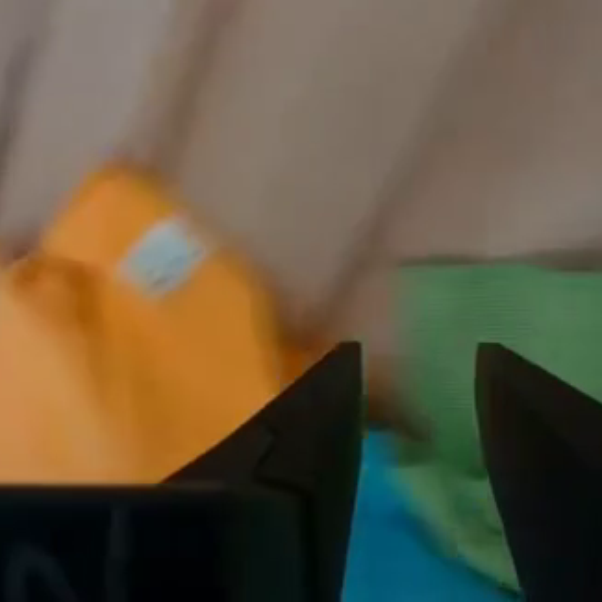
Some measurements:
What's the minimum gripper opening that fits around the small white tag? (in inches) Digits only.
1.1
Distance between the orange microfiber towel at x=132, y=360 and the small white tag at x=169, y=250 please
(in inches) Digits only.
1.7
